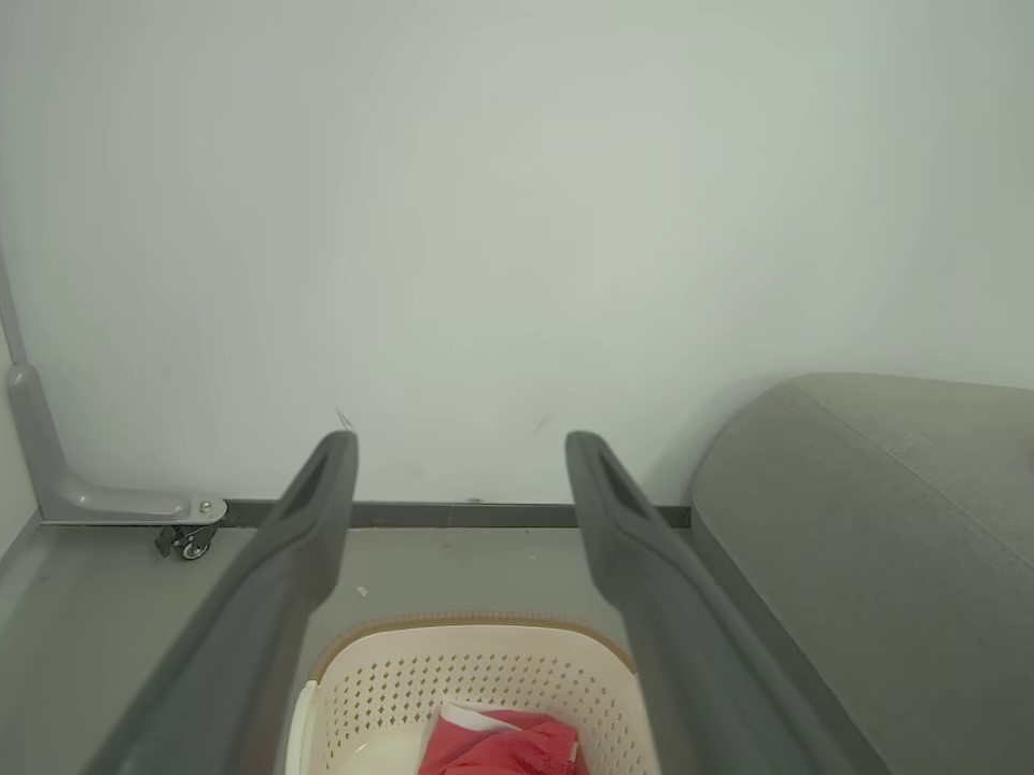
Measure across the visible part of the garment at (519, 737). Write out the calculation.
Physical size ≈ 13.4 cm
Edges: (431, 737), (576, 737)
Size in the image = 576 - 431 = 145 px
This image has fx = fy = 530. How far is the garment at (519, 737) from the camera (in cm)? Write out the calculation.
Distance from the camera = focal length × physical size / size in the image = 530 × 13.4 / 145 = 49.0 cm
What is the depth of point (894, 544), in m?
0.473
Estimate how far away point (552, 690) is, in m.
0.508
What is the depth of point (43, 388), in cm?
55.3
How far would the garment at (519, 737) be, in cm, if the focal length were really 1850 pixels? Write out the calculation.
Distance from the camera = focal length × physical size / size in the image = 1850 × 13.4 / 145 = 171.0 cm
